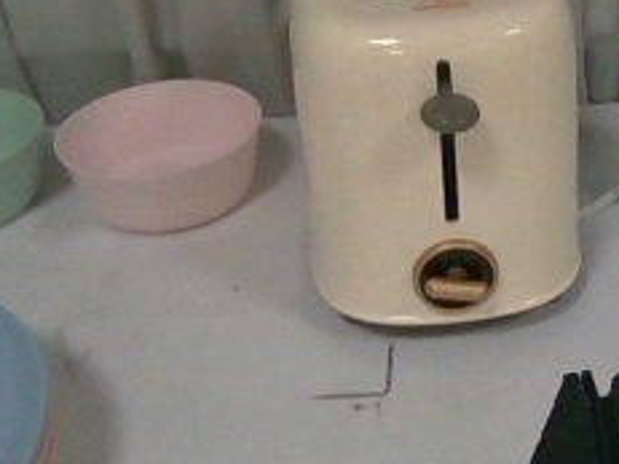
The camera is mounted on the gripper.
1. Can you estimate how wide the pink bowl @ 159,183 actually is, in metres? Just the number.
0.113
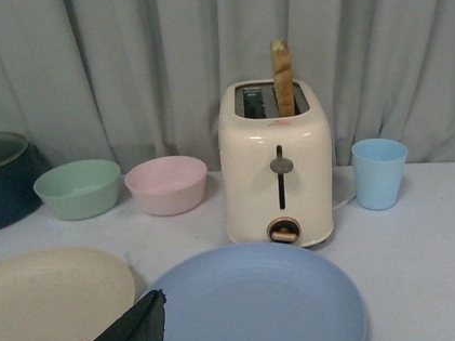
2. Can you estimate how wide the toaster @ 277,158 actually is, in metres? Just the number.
0.124
